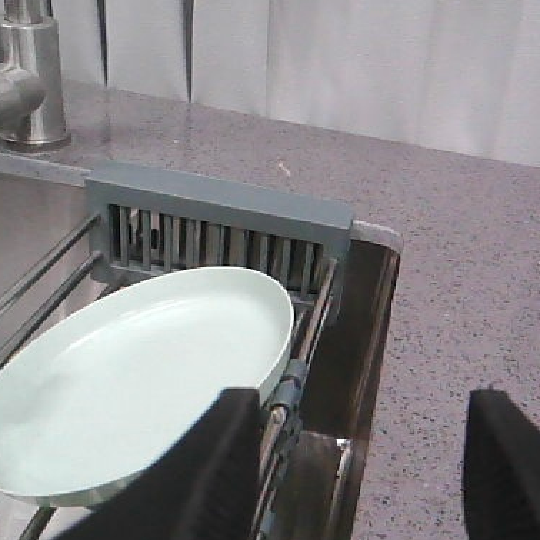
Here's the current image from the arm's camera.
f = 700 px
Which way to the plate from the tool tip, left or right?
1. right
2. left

2. left

